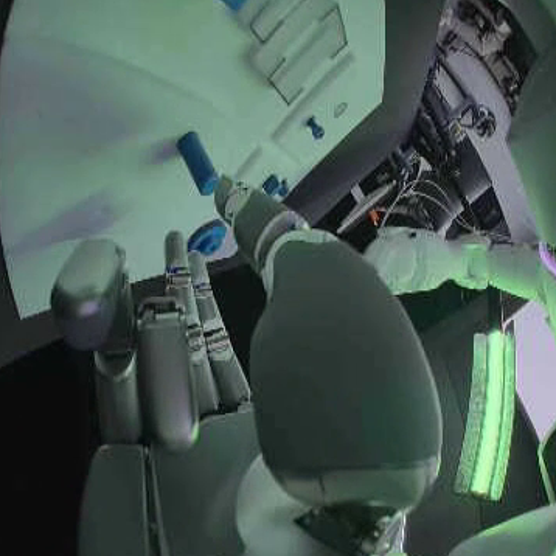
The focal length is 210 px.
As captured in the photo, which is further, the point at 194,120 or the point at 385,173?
the point at 385,173

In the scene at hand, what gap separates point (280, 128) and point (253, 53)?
9.3 centimetres

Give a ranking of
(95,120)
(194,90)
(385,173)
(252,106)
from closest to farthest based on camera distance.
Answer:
(95,120) → (194,90) → (252,106) → (385,173)

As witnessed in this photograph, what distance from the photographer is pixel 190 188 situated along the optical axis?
0.19 meters

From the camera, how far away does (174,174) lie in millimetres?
159

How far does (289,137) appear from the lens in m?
0.23

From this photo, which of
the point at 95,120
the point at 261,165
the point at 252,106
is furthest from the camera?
the point at 261,165

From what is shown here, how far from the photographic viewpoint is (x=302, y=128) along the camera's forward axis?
0.725ft

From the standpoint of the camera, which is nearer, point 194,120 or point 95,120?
point 95,120

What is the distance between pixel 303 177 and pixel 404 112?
0.30 m

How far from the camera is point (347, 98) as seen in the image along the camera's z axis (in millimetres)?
221

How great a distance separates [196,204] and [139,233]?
0.225 ft

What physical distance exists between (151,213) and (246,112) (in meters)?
0.12

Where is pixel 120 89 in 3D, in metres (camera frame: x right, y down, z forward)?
(-0.084, -0.085, 0.077)

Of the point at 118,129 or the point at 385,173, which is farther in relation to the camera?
the point at 385,173

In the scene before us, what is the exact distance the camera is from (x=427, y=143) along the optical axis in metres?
0.53

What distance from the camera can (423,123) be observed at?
509mm

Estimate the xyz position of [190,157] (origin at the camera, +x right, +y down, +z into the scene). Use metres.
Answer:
(-0.060, -0.069, 0.131)

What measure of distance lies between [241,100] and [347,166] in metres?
0.39

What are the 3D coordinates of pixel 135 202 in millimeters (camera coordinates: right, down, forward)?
(-119, -53, 149)

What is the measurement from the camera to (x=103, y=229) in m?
0.14

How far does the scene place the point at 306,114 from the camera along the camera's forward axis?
0.20 metres

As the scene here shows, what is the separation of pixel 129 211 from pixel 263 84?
0.468ft
